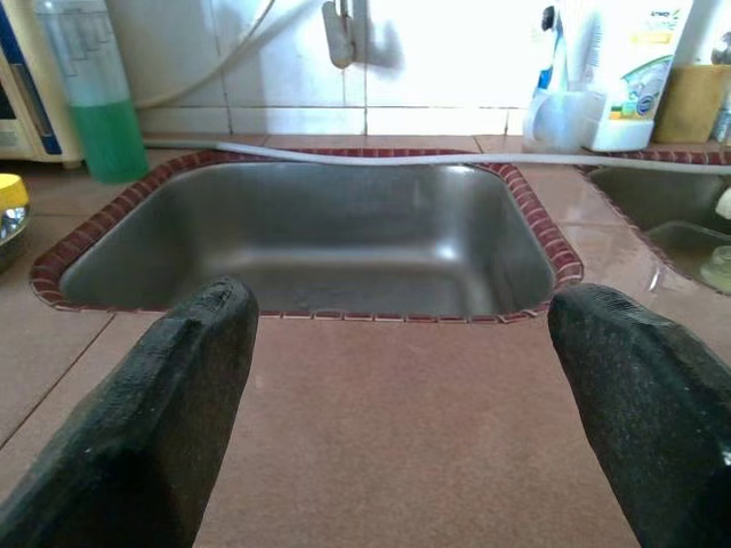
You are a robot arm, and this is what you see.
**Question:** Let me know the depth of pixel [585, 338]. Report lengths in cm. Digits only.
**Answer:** 8.6

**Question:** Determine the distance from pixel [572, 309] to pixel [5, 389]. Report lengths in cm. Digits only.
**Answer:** 28.6

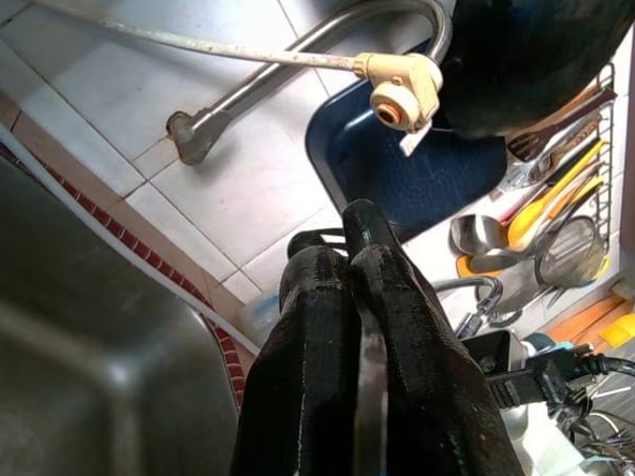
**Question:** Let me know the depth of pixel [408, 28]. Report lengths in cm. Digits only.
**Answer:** 51.7

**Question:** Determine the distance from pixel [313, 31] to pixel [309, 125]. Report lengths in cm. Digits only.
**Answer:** 11.7

